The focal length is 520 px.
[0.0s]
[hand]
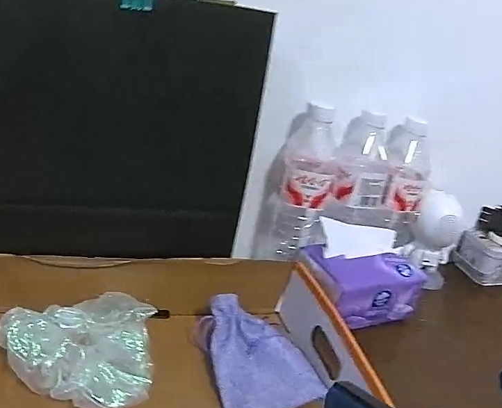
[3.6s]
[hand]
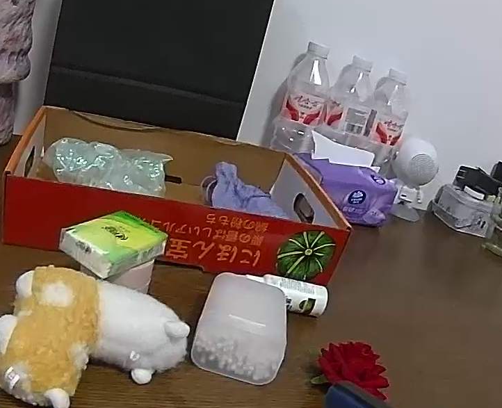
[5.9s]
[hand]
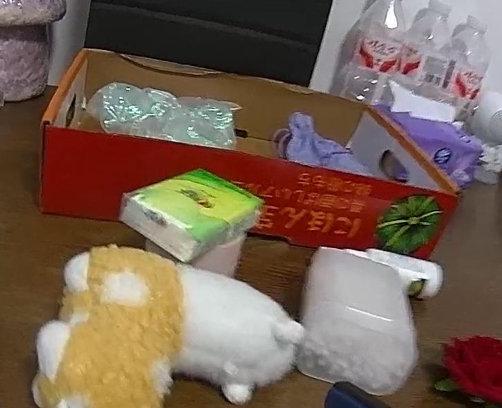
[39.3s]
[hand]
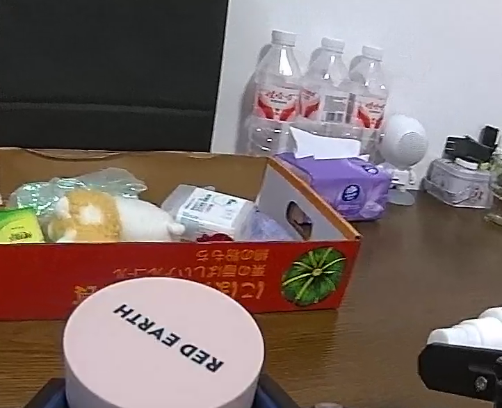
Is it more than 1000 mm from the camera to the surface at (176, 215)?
no

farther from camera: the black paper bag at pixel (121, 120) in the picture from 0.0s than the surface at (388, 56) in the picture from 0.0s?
no

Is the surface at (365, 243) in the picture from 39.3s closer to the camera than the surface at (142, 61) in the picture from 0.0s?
no

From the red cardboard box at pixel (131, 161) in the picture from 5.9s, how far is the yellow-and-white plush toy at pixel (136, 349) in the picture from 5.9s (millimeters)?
173 mm

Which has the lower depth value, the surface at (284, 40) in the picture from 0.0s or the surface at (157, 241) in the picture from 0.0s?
the surface at (157, 241) in the picture from 0.0s

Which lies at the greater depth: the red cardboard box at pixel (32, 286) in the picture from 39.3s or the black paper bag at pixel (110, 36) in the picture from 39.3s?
the black paper bag

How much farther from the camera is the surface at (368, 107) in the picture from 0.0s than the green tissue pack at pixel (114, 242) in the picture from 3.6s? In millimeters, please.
307 mm

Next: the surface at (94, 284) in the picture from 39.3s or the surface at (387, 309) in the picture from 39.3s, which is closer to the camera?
the surface at (94, 284) in the picture from 39.3s

